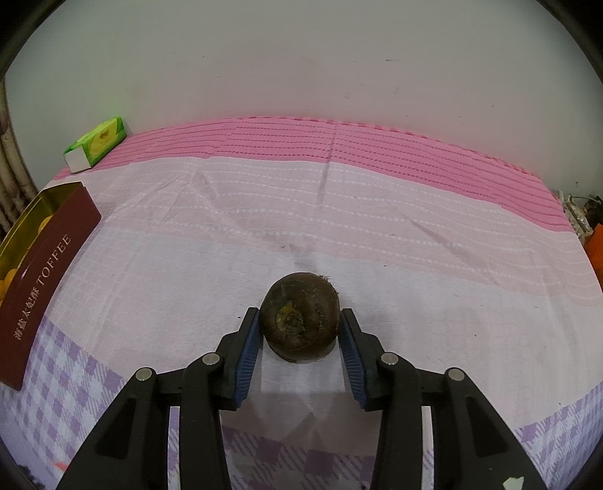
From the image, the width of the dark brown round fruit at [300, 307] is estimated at 0.038 meters.
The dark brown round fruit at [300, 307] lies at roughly 0.103 meters from the camera.
